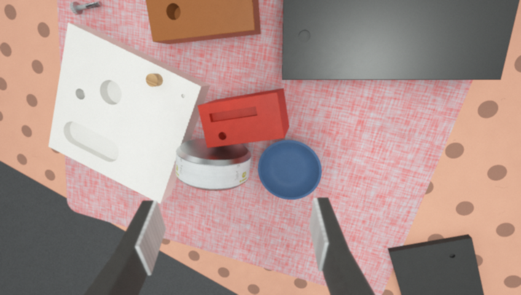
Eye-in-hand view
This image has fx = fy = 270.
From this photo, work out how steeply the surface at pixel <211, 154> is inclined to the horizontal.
Around 90 degrees.
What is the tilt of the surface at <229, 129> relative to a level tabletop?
Around 0 degrees.
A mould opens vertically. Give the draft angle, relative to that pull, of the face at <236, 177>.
Around 34 degrees.
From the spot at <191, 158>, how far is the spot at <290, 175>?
Around 5 in.
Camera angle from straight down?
Around 20 degrees.
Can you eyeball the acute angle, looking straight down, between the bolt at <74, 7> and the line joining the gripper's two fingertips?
Around 5 degrees.
